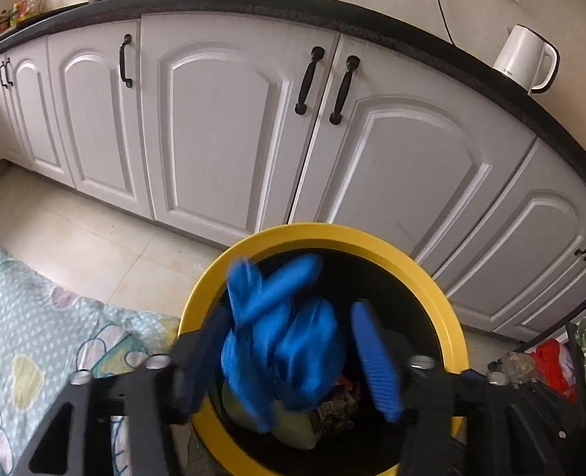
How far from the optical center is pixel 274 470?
0.473 ft

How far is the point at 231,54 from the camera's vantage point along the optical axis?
392 millimetres

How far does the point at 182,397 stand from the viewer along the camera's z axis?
0.066 meters

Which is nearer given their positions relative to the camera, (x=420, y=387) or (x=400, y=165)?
(x=420, y=387)

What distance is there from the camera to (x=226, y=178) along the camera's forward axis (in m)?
0.594

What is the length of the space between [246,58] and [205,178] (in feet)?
0.981

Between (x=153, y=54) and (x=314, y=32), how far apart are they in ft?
1.049

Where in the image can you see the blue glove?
(283, 339)

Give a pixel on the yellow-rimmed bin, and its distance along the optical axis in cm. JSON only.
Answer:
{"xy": [443, 304], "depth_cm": 25.8}

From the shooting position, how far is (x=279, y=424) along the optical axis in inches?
10.56

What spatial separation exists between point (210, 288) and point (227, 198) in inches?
17.55

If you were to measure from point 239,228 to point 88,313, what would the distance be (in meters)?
0.560

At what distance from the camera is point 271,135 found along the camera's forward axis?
1.620ft

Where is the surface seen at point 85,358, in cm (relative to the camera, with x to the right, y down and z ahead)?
(-12.1, 7.0, 11.5)

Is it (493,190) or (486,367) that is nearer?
(493,190)

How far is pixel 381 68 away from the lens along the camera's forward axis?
356 millimetres

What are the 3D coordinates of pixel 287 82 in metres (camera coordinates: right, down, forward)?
(-0.008, -0.265, 0.414)

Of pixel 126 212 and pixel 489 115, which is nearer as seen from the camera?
pixel 489 115

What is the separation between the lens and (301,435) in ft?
0.864
